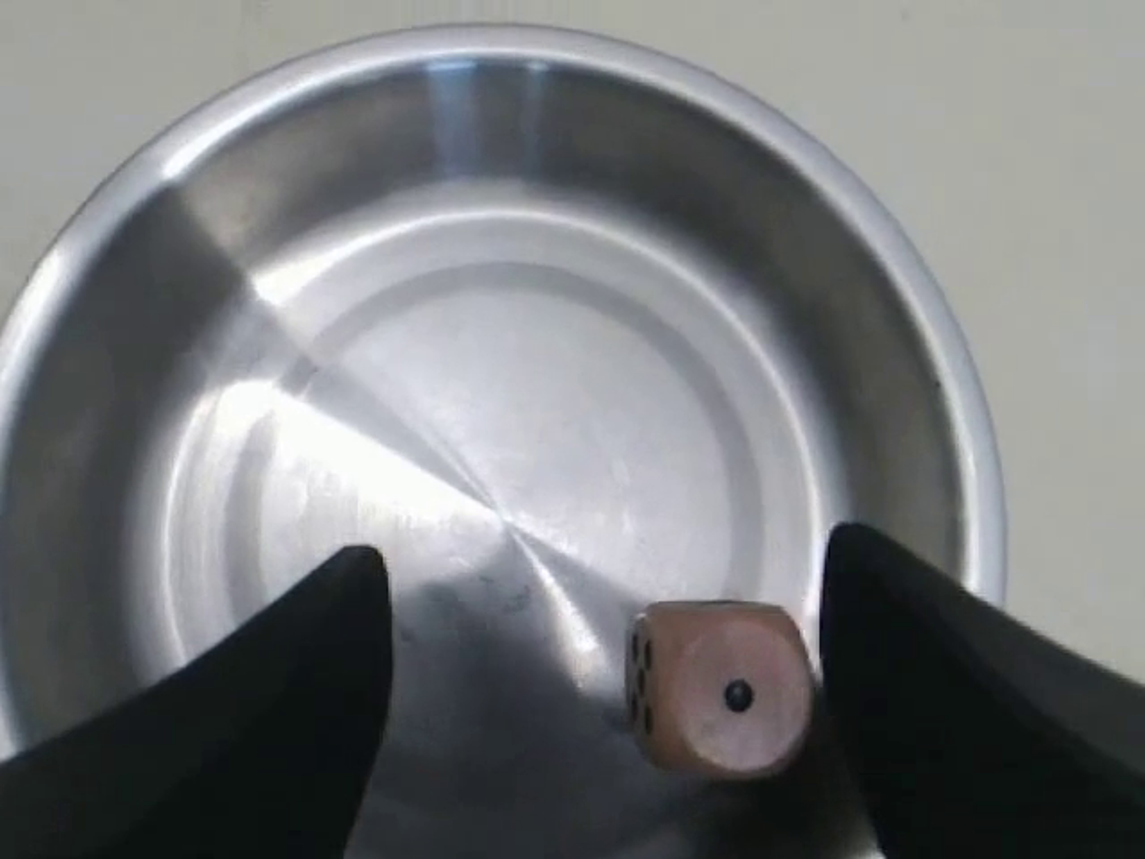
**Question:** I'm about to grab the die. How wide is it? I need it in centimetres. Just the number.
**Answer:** 3.7

